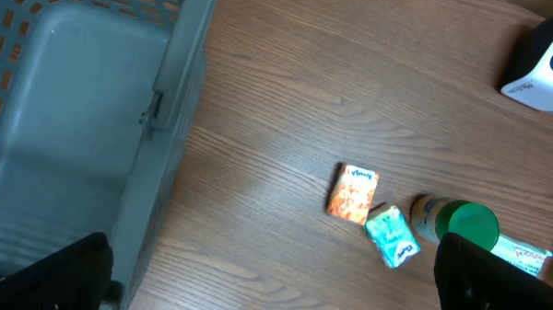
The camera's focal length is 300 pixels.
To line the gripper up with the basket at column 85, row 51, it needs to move 23.3 centimeters left.
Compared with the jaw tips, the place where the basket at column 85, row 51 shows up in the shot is higher.
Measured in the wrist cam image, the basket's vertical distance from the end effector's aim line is 1.0 centimeters up.
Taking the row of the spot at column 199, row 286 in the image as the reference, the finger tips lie above it.
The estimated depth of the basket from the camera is 39.7 centimeters.
